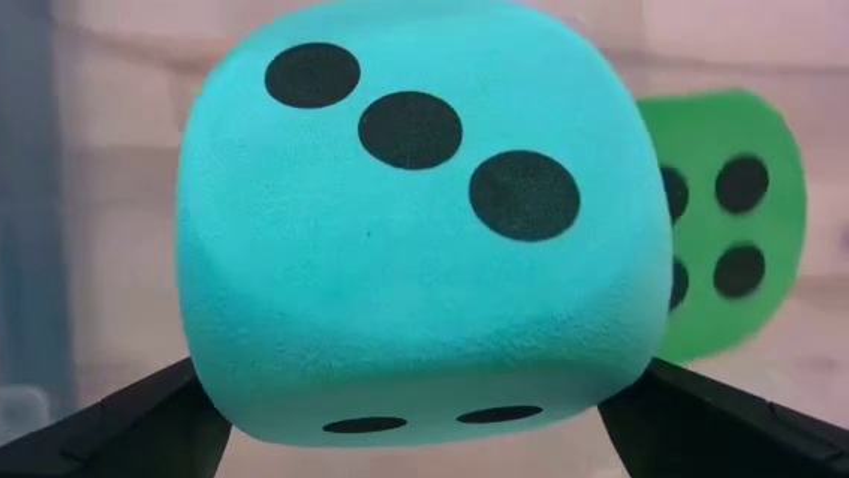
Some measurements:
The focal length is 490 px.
Question: Estimate the distance from the fingertips to the teal die. Use inches.
Answer: Around 2 inches

